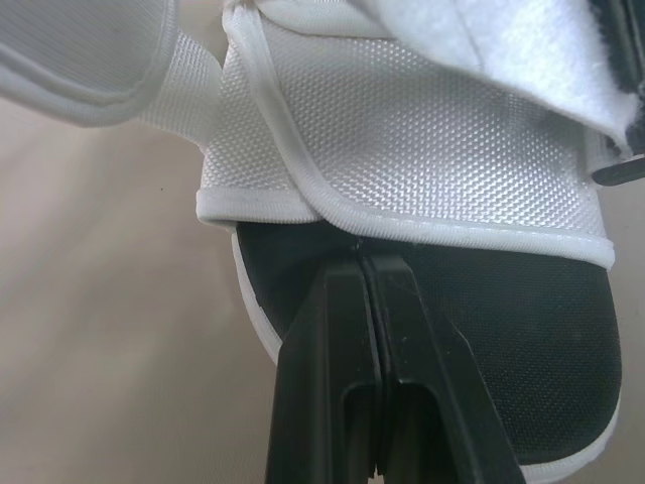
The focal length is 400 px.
**Question:** What's the depth to the point at 493,267?
**Answer:** approximately 9.1 cm

**Question:** I'd like to know which is nearer the camera: the point at 263,120 or the point at 91,193.
**Answer:** the point at 263,120

**Question:** how far away is the point at 419,329 from the camera in this shot
**Answer:** approximately 6.3 cm

**Question:** Please estimate how far the point at 493,267 lies from the point at 609,367.
**Answer:** approximately 3.4 cm

**Question:** From the camera's point of view, which is nearer: the point at 422,111 or the point at 344,337?
**Answer:** the point at 344,337

**Question:** Estimate depth: the point at 609,367.
**Answer:** approximately 8.8 cm

**Question:** Please determine how far apart the point at 263,120 and the point at 422,111 are.
**Answer:** approximately 3.8 cm

